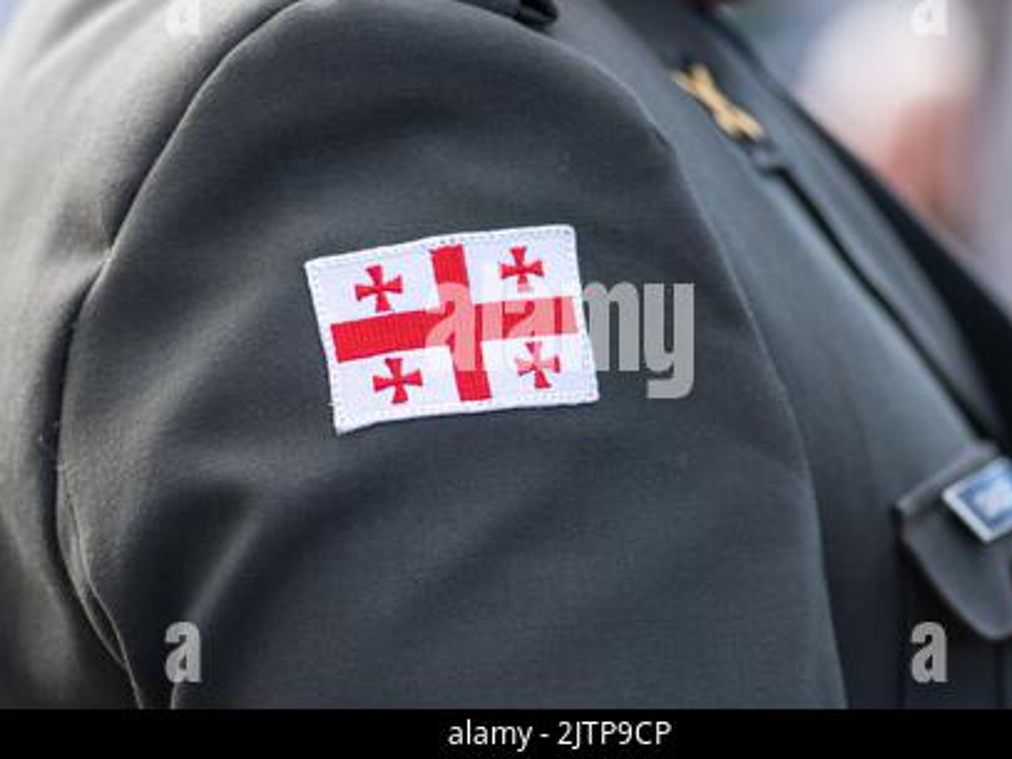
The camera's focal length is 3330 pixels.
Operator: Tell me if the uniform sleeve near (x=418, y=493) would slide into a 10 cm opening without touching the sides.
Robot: No
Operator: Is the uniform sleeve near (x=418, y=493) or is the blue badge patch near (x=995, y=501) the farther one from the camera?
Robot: blue badge patch
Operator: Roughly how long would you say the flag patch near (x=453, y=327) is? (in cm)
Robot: 7.3
